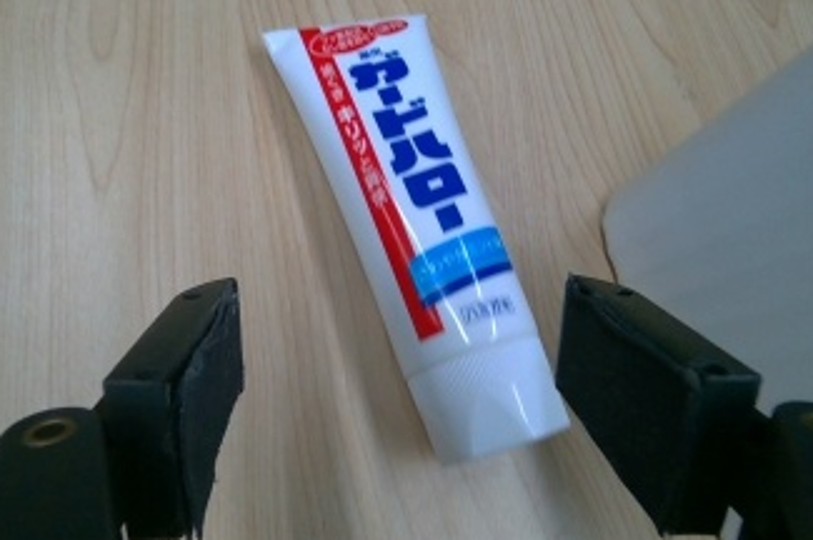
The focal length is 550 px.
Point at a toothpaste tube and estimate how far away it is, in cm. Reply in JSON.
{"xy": [414, 223], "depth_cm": 15.4}
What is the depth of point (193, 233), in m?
0.17
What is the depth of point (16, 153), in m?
0.17
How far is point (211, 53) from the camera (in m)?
0.19
